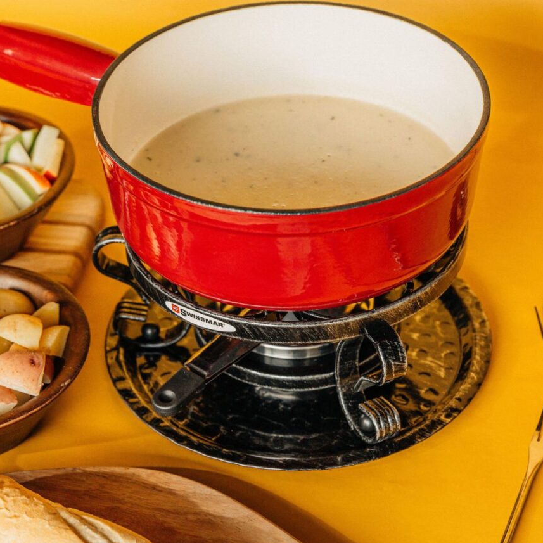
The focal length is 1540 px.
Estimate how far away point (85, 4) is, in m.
1.281
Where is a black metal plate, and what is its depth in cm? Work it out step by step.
Pixel: (310, 414)
Edges: (134, 411), (483, 374)
Size in pixels = √((483 - 134)² + (411 - 374)²) = 351 px
Actual size ≈ 21.6 cm
Depth = focal length × actual size / size in pixels = 1540 × 21.6 / 351 = 94.8 cm
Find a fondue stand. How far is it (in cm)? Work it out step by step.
Pixel: (297, 367)
Edges: (108, 364), (485, 370)
Size in pixels = √((485 - 108)² + (370 - 364)²) = 377 px
Actual size ≈ 22.9 cm
Depth = focal length × actual size / size in pixels = 1540 × 22.9 / 377 = 93.5 cm
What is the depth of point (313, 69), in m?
0.974
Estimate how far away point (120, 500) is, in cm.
89.9
